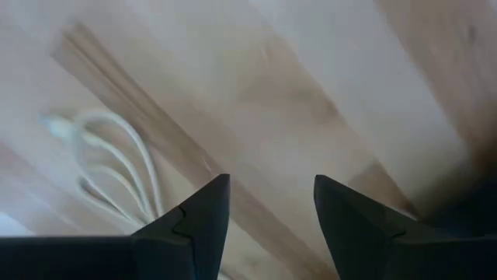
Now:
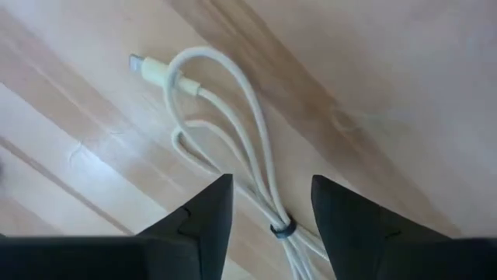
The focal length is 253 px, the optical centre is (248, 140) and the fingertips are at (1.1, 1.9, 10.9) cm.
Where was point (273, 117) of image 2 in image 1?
[162, 164]
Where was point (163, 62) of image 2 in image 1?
[67, 119]
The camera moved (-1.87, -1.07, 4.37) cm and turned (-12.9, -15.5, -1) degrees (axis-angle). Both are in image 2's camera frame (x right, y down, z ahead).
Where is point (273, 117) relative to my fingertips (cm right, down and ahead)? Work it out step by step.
In image 1: (162, 164)
Lens distortion: small
With the camera's turn undone = (162, 164) rotated by (12.9, 15.5, 1) degrees = (234, 106)
Parallax in x = 234 - 273 = -39 px
Pixels from centre = 234 - 248 = -14 px
Depth = (focal length · move right - pixels from centre · move ahead) / parallax = (253 · (-1.87) - (-14) · 4.37) / (-39) = (-473.11 - (-61.18)) / (-39) = -411.93 / (-39) = 10.6 cm
Right of the camera = (x - centre x) · depth / focal length = (273 - 248) · 10.6 / 253 = 1.0 cm
Down from the camera = (y - centre y) · depth / focal length = (117 - 140) · 10.6 / 253 = -1.0 cm
Offset = (right, down, depth) - fingertips = (1.0, -1.0, 10.6) - (1.1, 1.9, 10.9) = (-0.1, -2.9, -0.3) cm
Between the fingers? no
